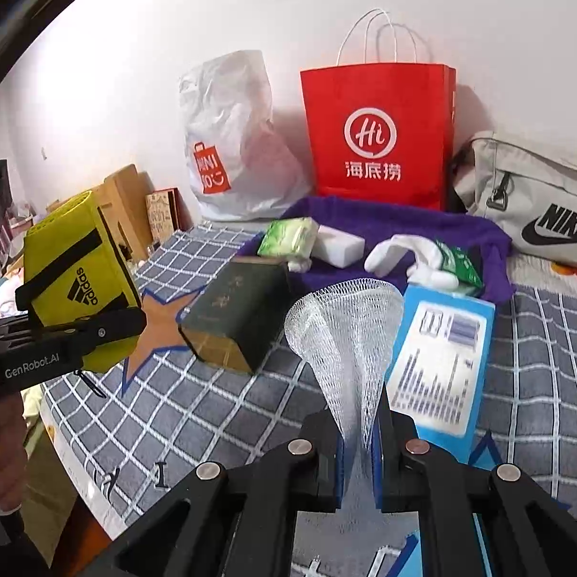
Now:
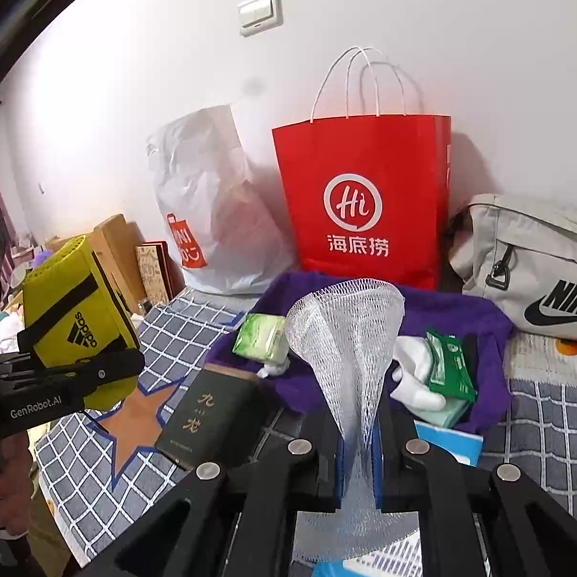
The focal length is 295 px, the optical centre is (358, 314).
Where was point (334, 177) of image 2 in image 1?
[355, 110]
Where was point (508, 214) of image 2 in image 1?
[505, 147]
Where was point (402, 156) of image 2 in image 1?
[415, 94]
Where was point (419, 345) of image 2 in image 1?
[430, 246]
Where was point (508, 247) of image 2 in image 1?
[505, 174]
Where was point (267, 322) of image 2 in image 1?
[293, 224]
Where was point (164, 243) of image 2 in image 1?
[176, 188]
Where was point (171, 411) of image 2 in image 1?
[191, 311]
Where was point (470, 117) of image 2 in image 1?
[472, 72]
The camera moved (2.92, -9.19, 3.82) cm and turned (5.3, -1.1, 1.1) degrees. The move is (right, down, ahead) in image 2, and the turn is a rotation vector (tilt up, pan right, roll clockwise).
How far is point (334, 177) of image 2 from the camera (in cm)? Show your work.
In image 1: (355, 110)
Lens distortion: too large to triangulate
Depth ~ 36.4 cm
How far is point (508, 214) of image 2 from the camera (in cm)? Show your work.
In image 1: (505, 147)
Lens distortion: too large to triangulate
Depth ~ 32.8 cm
